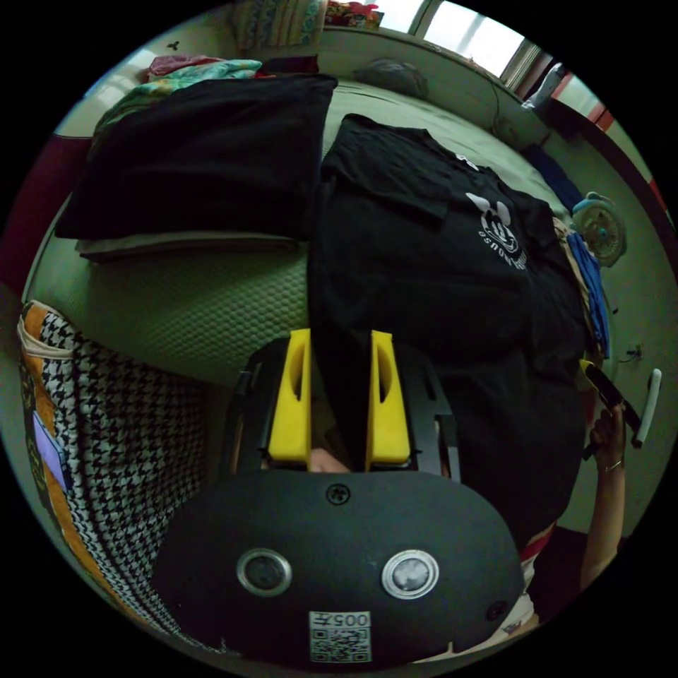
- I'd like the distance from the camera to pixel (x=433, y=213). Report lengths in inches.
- roughly 10 inches
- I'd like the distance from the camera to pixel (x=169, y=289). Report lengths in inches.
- roughly 8 inches
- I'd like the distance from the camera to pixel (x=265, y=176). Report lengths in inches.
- roughly 6 inches
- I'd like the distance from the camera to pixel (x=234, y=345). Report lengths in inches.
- roughly 9 inches
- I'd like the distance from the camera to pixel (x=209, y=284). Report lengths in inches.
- roughly 8 inches
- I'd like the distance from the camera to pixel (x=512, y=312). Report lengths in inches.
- roughly 10 inches
